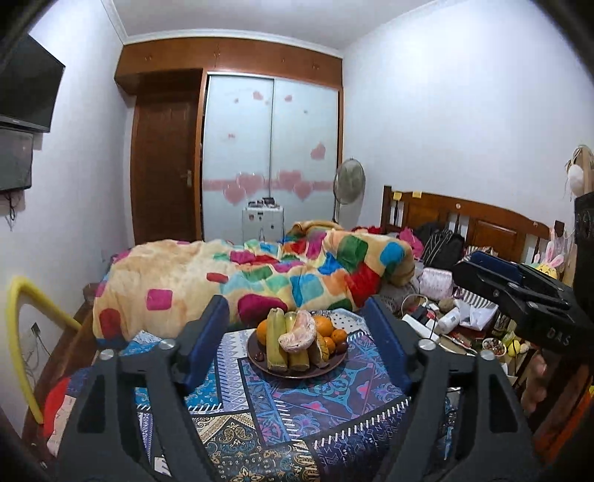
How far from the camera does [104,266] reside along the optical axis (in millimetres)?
1580

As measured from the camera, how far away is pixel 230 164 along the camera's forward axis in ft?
6.835

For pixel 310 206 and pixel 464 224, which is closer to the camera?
pixel 464 224

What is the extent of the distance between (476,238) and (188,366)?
4.973ft

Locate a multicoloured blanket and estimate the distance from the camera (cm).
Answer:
(260, 274), 87.8 cm

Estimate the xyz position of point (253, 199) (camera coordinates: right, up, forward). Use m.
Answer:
(-0.445, 0.395, 2.242)

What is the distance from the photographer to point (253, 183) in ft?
7.249

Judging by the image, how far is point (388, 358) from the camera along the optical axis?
0.090 m

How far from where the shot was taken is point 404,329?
0.093 meters

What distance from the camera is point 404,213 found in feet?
5.404

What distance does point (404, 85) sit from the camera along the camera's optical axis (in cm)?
141.1

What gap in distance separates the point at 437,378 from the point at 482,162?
1492 mm

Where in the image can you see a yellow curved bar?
(13,333)

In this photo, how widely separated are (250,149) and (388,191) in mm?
1362

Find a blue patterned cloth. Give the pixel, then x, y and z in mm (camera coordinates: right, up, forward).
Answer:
(316, 408), at (28, -258, 276)

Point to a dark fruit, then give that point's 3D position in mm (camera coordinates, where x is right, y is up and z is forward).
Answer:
(342, 347), at (86, -209, 399)

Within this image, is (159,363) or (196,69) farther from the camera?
(196,69)

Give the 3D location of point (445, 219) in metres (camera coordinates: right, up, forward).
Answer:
(0.990, 0.129, 1.293)

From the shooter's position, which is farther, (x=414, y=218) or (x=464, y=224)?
(x=414, y=218)

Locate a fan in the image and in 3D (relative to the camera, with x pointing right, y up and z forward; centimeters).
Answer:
[349, 182], at (46.6, 51.0, 197.4)

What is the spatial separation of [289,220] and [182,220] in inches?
52.54

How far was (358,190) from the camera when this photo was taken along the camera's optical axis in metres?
2.052
